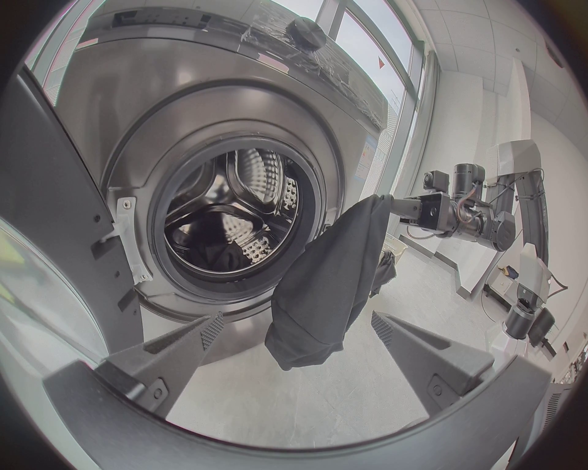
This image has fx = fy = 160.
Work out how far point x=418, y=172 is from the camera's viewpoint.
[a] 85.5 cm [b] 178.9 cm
b

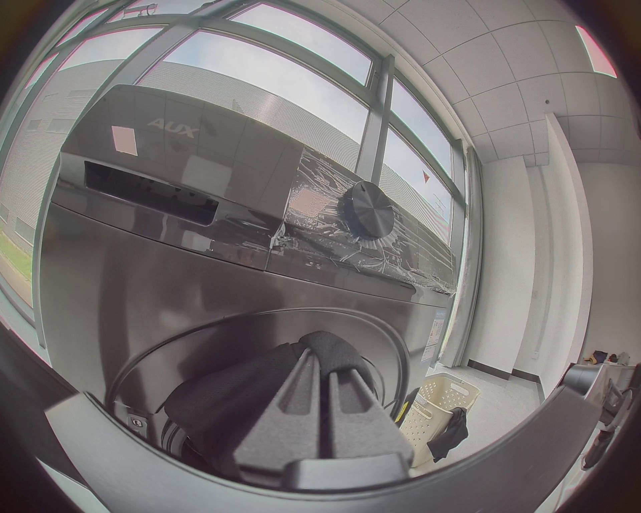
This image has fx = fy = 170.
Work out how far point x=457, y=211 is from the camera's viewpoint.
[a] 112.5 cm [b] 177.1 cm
b

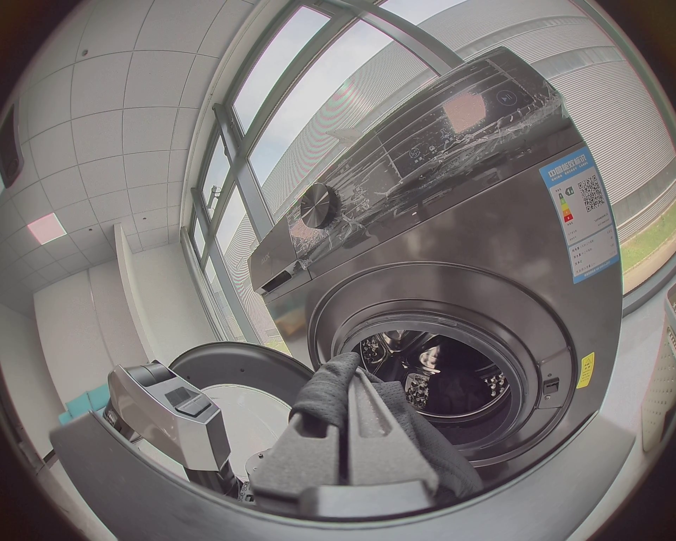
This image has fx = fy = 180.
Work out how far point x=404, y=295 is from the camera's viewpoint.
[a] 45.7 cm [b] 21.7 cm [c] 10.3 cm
b

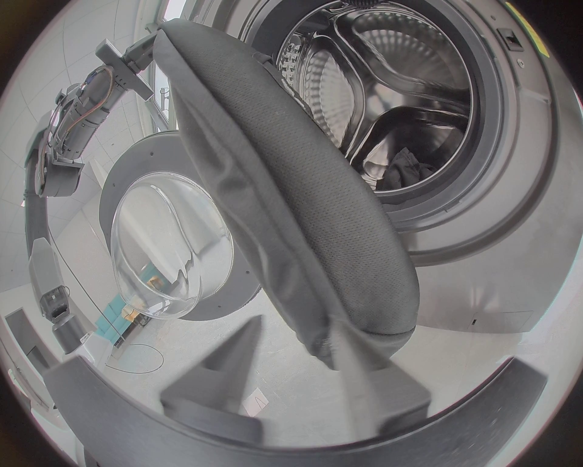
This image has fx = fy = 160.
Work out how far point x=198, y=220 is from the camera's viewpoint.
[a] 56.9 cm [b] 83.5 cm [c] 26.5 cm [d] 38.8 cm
c

